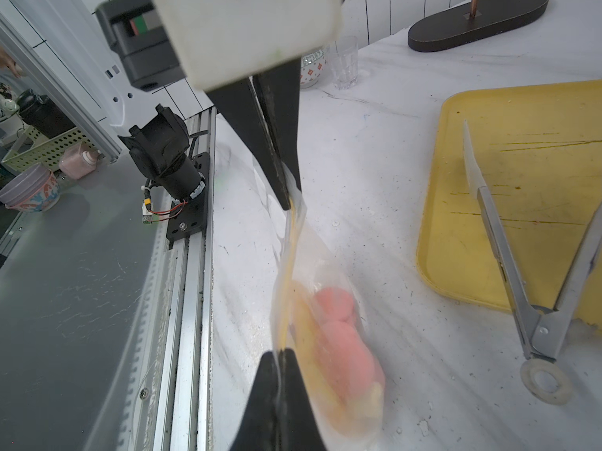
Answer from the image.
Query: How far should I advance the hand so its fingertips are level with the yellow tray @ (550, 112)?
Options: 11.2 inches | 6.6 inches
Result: 11.2 inches
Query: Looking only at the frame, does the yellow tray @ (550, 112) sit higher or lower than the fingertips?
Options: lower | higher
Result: higher
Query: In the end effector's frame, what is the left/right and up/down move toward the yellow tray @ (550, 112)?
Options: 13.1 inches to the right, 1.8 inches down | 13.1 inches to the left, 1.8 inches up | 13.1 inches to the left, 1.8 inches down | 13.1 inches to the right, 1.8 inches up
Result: 13.1 inches to the right, 1.8 inches up
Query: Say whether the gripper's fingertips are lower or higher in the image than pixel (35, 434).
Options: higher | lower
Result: higher
